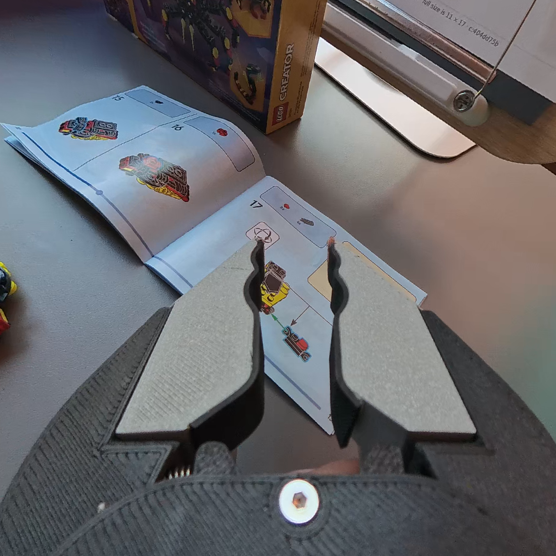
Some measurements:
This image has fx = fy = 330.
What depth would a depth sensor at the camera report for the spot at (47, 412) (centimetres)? 14.6
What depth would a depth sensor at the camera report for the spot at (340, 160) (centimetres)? 25.3
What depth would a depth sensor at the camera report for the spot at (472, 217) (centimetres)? 24.4
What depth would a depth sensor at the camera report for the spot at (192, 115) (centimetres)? 23.2
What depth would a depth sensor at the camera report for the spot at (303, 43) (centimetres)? 21.4
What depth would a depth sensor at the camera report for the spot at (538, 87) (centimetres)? 17.9
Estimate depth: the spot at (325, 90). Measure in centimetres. 29.7
